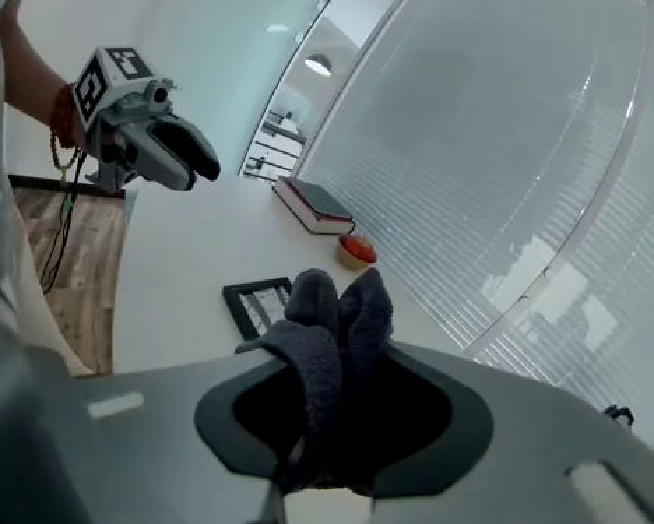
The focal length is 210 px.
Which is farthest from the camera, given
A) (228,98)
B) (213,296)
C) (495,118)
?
(228,98)

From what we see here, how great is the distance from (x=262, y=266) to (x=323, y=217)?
10.43 inches

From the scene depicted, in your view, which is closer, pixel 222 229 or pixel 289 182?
pixel 222 229

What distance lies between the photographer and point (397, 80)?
25.37 inches

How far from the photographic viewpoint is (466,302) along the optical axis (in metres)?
0.532

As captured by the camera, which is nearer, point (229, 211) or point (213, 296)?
point (213, 296)

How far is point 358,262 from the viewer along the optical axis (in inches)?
19.95

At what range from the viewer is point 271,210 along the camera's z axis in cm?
59.2

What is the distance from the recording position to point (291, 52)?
4.119 ft

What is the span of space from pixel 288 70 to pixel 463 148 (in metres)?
1.719

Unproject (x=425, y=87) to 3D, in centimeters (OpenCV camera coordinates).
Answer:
(35.0, -63.6, 56.5)

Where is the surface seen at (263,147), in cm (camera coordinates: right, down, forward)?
(-73.6, -125.9, 212.3)

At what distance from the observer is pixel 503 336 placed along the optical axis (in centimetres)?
45.0

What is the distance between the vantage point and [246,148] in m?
1.716

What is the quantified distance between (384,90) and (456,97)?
1.063 ft

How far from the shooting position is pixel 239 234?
43.4 centimetres

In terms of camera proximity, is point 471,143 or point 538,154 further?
point 471,143

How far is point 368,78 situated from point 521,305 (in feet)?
3.512

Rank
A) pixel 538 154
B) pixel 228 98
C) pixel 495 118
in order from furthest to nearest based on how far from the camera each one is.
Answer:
pixel 228 98, pixel 495 118, pixel 538 154

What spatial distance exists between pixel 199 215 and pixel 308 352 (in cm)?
43.5

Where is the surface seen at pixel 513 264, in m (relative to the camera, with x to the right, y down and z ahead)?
(0.487, 0.019, 0.433)

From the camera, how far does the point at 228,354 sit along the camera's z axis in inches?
9.60

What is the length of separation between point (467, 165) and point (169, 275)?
750 millimetres
